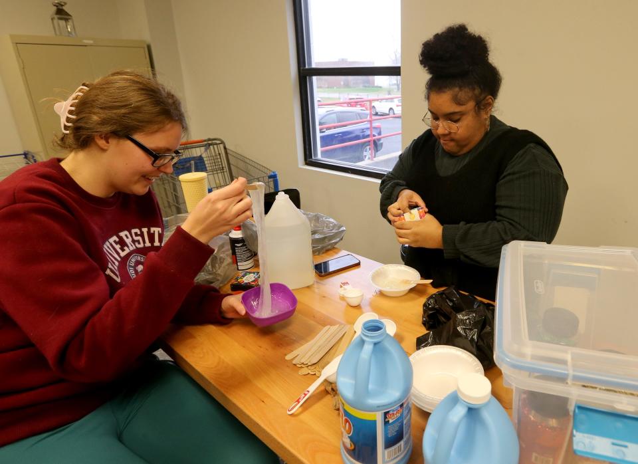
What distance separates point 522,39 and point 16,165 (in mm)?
3728

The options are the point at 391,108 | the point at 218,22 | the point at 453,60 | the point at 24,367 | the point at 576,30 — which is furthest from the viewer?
the point at 218,22

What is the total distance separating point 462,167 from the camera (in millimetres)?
1369

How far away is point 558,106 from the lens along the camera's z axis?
1.72 meters

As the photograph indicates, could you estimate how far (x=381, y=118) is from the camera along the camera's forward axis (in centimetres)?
280

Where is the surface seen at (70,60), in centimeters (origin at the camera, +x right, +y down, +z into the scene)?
(-189, -130, 302)

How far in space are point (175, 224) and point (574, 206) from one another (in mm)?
1782

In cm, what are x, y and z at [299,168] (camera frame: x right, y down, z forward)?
(-15, -49, 306)

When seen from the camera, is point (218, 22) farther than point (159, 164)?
Yes

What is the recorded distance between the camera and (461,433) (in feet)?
1.59

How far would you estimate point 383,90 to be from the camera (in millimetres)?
2596

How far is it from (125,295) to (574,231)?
186cm

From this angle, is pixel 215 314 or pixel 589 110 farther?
pixel 589 110

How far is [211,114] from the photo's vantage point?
3.68 meters

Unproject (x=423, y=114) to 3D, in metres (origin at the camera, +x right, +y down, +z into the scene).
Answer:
(0.57, -0.65, 2.18)

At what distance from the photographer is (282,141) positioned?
10.2 ft

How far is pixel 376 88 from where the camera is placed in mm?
2635

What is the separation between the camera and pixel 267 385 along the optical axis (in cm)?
86

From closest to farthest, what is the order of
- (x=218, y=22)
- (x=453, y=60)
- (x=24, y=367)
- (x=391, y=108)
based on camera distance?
(x=24, y=367)
(x=453, y=60)
(x=391, y=108)
(x=218, y=22)

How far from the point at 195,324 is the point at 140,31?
341 cm

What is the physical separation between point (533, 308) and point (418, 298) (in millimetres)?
494

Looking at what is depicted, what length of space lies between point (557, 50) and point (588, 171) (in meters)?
0.53
